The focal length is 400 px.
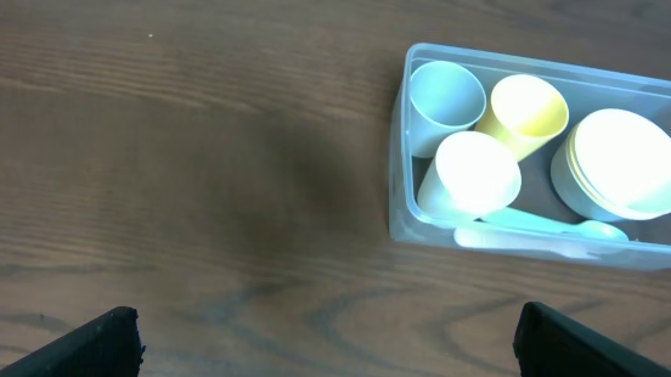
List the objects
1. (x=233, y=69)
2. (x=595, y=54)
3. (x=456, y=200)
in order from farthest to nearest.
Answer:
1. (x=595, y=54)
2. (x=233, y=69)
3. (x=456, y=200)

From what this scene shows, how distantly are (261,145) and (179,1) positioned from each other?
23.6cm

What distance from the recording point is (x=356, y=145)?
0.45 m

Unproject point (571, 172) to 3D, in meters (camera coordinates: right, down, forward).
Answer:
(0.236, -0.016, 0.402)

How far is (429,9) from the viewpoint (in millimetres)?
552

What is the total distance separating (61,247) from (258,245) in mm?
182

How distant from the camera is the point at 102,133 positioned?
40.7cm

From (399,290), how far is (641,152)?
0.28 m

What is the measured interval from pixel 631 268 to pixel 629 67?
30.3 cm

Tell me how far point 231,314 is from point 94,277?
13.0 cm

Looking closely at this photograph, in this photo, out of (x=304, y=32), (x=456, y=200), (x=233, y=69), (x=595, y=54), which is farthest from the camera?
(x=595, y=54)

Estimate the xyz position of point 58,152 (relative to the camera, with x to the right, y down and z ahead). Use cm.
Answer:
(-28.5, -3.7, 39.2)

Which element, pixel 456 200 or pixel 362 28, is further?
pixel 362 28

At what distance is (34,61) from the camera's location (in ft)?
1.41

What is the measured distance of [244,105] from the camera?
44.6 centimetres

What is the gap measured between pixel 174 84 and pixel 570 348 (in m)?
0.46

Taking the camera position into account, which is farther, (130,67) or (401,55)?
(401,55)

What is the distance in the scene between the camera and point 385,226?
0.41 m

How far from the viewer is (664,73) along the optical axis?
0.57 m

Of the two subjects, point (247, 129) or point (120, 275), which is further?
point (247, 129)

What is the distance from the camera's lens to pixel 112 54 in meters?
0.45

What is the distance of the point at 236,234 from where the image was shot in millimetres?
386

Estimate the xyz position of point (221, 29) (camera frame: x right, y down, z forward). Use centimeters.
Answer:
(-14.3, -19.8, 48.5)
